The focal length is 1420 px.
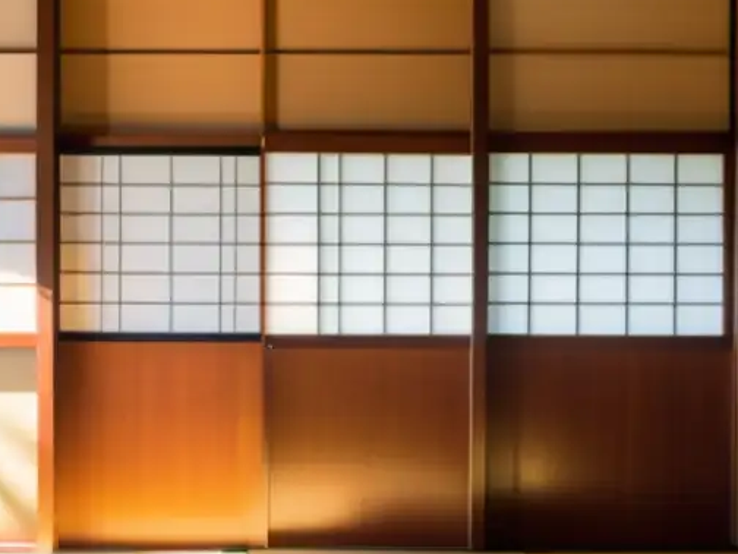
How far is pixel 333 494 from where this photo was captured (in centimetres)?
645

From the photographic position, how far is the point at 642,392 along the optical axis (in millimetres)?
6674

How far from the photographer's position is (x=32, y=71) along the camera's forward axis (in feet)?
20.8

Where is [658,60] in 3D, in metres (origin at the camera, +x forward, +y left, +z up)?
(6.71, -1.31, 0.98)

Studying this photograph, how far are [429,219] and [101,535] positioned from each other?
2.08 meters

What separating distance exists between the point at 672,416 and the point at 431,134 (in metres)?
1.70

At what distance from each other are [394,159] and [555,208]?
2.53 ft

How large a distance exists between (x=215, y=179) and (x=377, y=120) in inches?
30.7

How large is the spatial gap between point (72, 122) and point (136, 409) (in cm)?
134

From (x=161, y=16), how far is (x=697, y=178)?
256cm

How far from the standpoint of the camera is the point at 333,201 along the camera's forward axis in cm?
656

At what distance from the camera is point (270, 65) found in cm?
647

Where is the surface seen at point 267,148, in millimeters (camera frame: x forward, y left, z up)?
(6458, 462, 581)

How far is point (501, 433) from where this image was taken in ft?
21.5

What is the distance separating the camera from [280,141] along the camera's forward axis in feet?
21.2

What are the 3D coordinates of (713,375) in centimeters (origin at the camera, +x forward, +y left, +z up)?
(671, -157, -46)

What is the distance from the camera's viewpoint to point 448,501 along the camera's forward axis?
6499 millimetres

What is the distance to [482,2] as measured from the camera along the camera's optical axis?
6.48 meters
